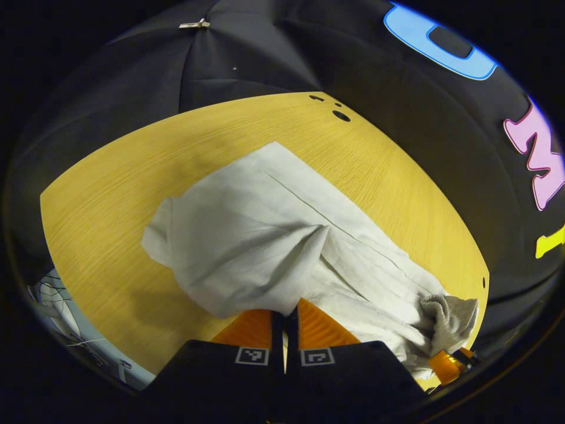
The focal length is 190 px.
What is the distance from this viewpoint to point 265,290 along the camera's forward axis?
0.13 metres

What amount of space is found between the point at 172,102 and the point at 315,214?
59.2 centimetres

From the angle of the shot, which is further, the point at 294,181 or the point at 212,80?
the point at 212,80

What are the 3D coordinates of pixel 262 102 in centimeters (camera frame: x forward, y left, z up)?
(31.3, 4.0, 24.6)

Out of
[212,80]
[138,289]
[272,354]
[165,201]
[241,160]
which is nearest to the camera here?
[272,354]

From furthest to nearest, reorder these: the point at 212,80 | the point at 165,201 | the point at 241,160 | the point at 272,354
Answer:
the point at 212,80
the point at 241,160
the point at 165,201
the point at 272,354

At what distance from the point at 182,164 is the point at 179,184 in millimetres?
31

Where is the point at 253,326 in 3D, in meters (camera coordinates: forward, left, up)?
(0.090, 0.017, -0.076)

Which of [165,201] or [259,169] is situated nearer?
[165,201]

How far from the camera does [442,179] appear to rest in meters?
0.43

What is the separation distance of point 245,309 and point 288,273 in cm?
4.8

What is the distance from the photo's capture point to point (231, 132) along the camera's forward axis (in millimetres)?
235

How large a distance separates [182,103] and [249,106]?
0.36m

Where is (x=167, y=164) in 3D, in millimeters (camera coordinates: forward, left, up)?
(176, 128, 61)

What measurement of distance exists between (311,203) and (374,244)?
100mm

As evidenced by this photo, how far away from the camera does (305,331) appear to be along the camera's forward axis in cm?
8.4

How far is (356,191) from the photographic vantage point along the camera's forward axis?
10.37 inches

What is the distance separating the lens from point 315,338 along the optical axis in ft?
0.25

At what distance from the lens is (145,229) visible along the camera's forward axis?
0.446 ft

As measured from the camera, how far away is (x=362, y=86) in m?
0.39

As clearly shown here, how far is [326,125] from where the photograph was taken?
1.144 ft

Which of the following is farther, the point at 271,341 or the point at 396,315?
the point at 396,315

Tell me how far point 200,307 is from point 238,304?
0.111 ft
